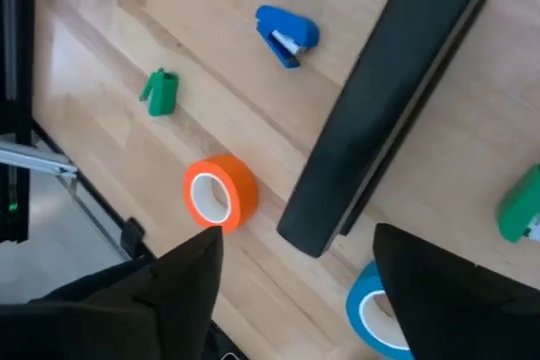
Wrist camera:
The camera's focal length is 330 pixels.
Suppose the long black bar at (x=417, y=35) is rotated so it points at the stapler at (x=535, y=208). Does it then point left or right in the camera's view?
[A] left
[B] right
[B]
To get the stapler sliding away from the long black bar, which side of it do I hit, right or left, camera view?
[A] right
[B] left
[B]
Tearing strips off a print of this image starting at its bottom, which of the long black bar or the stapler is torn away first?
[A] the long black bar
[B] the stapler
[B]
